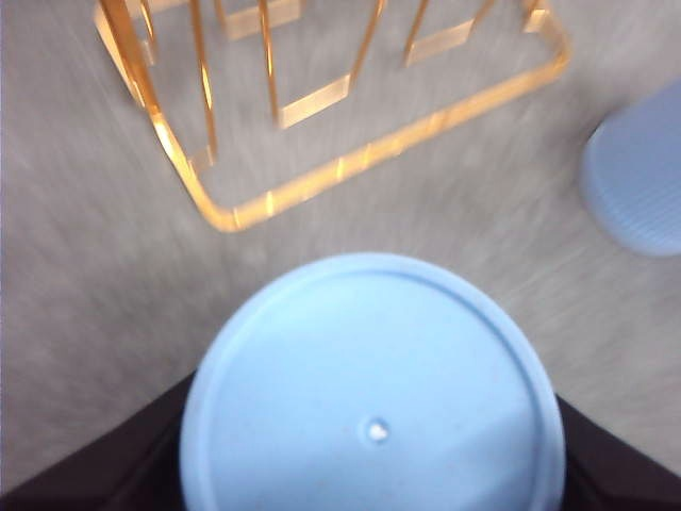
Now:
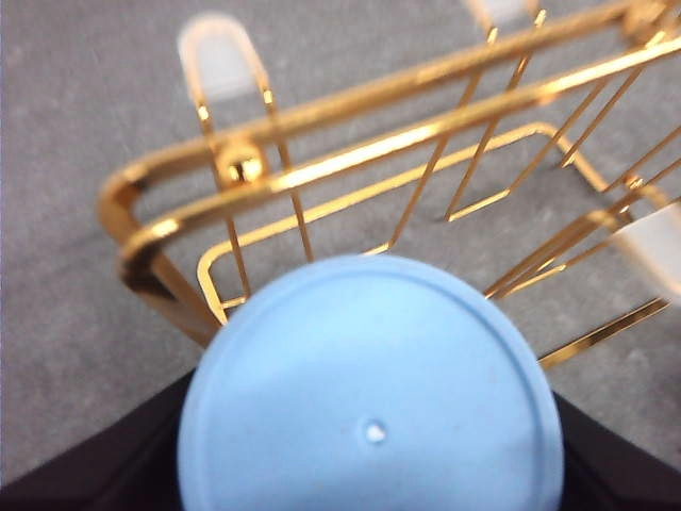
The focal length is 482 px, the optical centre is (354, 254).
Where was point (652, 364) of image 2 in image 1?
[544, 123]
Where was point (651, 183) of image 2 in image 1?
out of view
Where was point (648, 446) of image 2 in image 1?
[539, 187]
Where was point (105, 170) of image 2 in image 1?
out of view
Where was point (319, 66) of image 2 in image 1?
out of view
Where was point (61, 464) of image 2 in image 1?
on the gripper
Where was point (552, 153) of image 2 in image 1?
out of view
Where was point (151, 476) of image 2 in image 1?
on the gripper
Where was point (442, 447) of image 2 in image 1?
moved
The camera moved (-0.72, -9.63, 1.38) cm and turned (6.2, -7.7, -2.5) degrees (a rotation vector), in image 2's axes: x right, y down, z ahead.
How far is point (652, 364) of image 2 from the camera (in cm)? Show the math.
Same point in image 1: (544, 123)
Lens distortion: small
With the camera's turn undone = (544, 123) rotated by (-6.2, 7.7, 2.5) degrees = (623, 181)
Shift in y = 181 - 364 = -183 px
Pixels from centre = 181 - 254 = -73 px
Depth = (focal length * move down - pixels from centre * move ahead) / shift = (482 * (-9.63) - (-73) * 1.38) / (-183) = (-4641.66 - (-100.74)) / (-183) = -4540.92 / (-183) = 24.8 cm
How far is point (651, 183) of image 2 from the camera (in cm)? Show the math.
Same point in image 1: out of view, so can't triangulate
Depth by eye ≈ 27.7 cm
